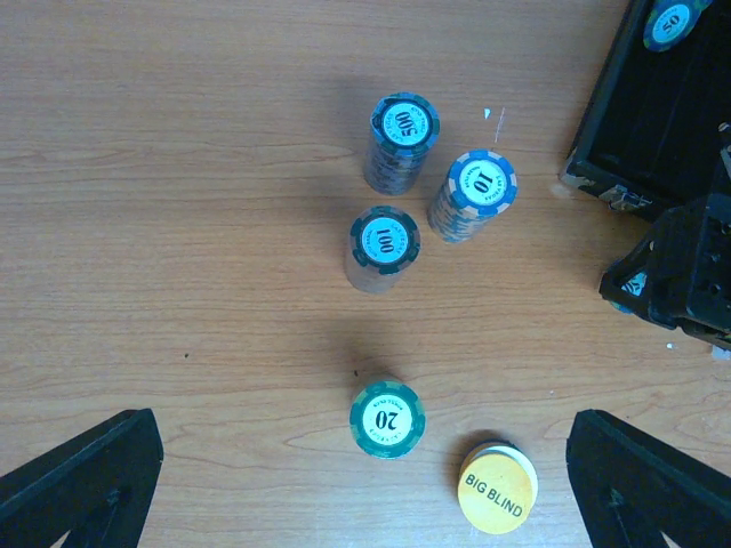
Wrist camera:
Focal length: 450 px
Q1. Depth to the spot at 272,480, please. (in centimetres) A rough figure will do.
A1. 29 centimetres

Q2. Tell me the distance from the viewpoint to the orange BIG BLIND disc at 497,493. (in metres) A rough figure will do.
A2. 0.28 metres

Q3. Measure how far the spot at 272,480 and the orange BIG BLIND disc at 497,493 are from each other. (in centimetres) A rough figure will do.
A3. 14 centimetres

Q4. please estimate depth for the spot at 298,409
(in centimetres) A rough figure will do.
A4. 30 centimetres

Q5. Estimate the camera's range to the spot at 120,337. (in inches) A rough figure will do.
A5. 12 inches

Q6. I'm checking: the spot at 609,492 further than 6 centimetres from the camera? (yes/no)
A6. Yes

